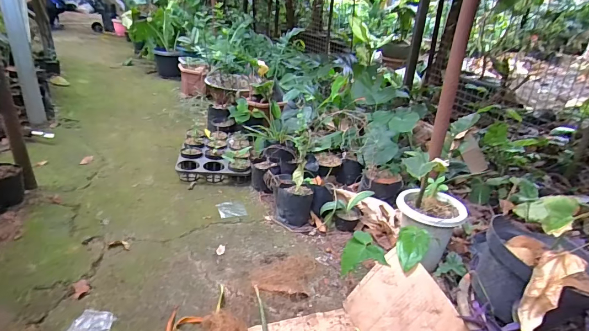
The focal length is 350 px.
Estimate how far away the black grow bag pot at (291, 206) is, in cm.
129.8
